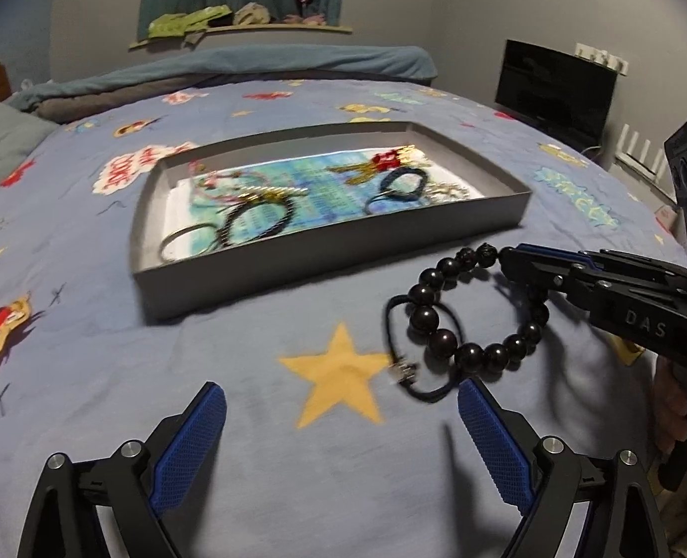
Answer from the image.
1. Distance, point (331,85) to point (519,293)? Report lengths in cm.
93.8 centimeters.
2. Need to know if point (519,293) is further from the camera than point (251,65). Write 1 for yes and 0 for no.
0
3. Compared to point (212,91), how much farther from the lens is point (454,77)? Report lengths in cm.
99.0 centimeters.
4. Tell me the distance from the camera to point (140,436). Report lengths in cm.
9.4 centimeters.
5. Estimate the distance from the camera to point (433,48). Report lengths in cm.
188.5 centimeters.
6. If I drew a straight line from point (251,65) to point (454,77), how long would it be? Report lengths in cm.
157.7 centimeters.
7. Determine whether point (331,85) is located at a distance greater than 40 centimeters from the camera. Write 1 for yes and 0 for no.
1
